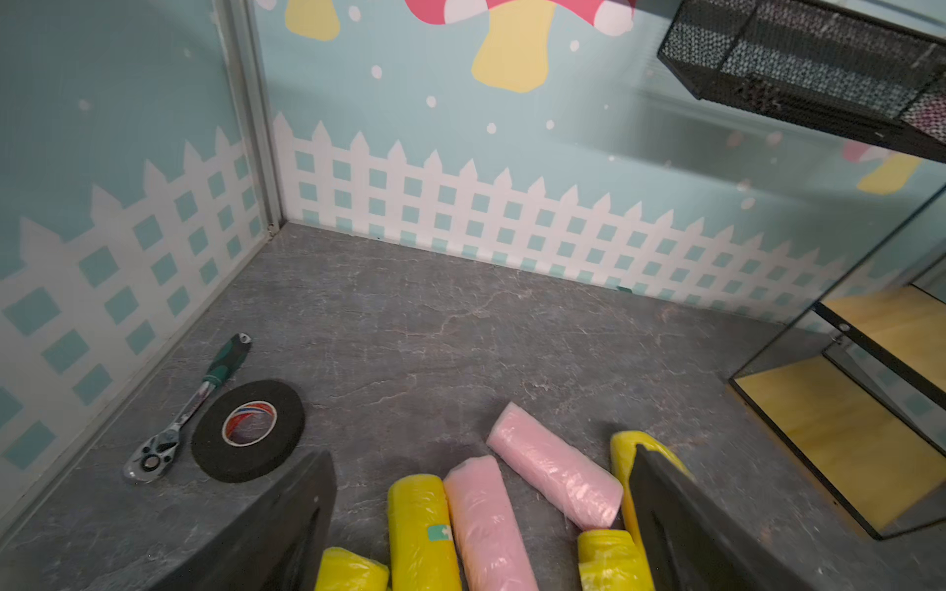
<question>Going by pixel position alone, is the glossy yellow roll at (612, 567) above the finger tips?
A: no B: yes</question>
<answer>A</answer>
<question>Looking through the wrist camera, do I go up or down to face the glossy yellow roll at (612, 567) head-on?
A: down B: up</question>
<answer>A</answer>
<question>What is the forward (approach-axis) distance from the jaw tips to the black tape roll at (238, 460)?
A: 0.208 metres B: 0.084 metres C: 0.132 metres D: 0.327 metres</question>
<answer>C</answer>
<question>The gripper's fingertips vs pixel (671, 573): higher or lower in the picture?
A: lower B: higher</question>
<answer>B</answer>
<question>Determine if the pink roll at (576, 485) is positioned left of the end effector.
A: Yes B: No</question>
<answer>B</answer>
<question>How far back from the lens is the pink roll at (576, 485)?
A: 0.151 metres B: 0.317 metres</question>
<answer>B</answer>
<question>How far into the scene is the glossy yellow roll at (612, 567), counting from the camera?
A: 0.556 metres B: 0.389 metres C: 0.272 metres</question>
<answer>C</answer>
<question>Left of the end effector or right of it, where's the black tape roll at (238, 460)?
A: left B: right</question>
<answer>A</answer>
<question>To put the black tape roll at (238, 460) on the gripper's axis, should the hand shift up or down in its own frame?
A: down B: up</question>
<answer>A</answer>
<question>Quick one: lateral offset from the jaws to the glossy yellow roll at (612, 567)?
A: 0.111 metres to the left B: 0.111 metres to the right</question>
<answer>B</answer>
